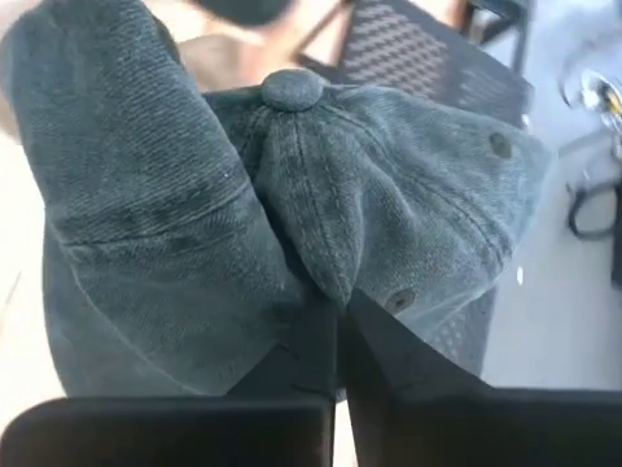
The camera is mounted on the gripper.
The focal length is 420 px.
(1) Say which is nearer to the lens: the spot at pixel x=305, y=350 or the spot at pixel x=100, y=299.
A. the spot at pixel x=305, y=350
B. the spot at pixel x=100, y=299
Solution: A.
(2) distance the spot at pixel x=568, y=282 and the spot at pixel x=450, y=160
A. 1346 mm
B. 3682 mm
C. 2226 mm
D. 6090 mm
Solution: C.
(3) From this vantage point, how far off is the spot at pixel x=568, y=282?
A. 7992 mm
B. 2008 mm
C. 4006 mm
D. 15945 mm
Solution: B.
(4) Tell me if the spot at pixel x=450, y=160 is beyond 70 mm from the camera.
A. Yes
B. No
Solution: A.
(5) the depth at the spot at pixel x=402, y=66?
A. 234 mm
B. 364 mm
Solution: B.
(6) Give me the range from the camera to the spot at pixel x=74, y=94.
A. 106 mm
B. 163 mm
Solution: A.
